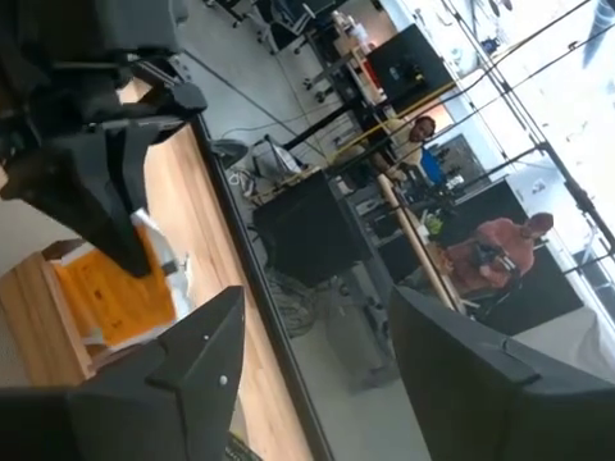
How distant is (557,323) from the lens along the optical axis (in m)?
4.022

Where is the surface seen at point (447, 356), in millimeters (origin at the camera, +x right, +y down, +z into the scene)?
(26, 24, 80)

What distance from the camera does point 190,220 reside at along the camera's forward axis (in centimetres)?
51.8

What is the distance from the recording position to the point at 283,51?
501.1 cm

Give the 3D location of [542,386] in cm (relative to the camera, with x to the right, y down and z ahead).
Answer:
(3.4, 2.2, 6.1)

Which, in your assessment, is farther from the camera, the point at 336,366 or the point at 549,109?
the point at 549,109

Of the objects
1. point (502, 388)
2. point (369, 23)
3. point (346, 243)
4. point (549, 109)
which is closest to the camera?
point (502, 388)

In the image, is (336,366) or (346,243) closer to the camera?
(346,243)

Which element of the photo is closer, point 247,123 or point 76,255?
point 76,255

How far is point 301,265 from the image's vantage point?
2.491 metres

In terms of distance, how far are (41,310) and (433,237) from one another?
9.399 ft

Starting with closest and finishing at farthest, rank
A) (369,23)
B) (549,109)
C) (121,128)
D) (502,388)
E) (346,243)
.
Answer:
1. (502,388)
2. (121,128)
3. (346,243)
4. (549,109)
5. (369,23)

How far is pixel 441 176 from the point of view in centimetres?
329.6

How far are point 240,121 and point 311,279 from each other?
61.86 inches

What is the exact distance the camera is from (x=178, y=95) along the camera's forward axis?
0.253 metres

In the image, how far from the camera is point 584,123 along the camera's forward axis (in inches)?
142.14

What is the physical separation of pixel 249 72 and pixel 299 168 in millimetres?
1456

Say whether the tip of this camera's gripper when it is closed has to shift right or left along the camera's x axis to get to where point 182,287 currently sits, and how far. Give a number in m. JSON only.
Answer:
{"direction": "left", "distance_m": 0.073}

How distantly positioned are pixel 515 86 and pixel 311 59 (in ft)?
7.389

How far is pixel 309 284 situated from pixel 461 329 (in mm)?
2438

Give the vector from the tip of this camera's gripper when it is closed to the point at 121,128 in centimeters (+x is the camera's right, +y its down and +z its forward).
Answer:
(-10.5, -7.4, 10.9)

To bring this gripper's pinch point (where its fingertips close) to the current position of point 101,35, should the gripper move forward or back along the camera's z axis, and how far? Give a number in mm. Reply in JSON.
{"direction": "forward", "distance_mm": 53}

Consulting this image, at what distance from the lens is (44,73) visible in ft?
0.591

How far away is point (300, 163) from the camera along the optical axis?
3.621 m

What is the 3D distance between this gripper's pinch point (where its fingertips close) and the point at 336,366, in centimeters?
274.9

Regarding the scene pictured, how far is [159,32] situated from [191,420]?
17.3cm

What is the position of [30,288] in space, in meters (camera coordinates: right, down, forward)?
(-0.178, 0.037, 0.255)
